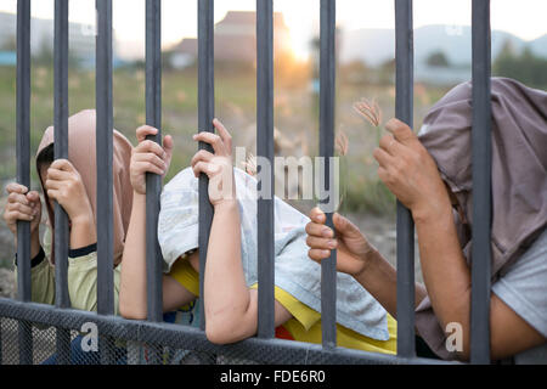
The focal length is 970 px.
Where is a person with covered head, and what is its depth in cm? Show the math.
Pixel: (77, 207)
Edges: (72, 306), (86, 110)
Size in the image = √((86 − 72)² + (306 − 110)²) = 196 px
Real size ≈ 34.3 cm
Distance = focal length × real size ÷ size in the image = 970 × 34.3 ÷ 196 = 169.8 cm
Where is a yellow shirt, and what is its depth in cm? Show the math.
Pixel: (300, 316)
Edges: (172, 270), (395, 350)
Size in the image = √((395 − 172)² + (350 − 270)²) = 237 px
Real size ≈ 39.4 cm
Distance = focal length × real size ÷ size in the image = 970 × 39.4 ÷ 237 = 161.3 cm
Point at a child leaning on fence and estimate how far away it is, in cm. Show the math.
Pixel: (237, 258)
Edges: (133, 182), (393, 353)
Size in the image = √((393 − 133)² + (353 − 182)²) = 311 px
Real size ≈ 48.7 cm
Distance = focal length × real size ÷ size in the image = 970 × 48.7 ÷ 311 = 151.9 cm
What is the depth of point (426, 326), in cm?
139.7
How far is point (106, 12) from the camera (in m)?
1.507
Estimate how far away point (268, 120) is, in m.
1.351
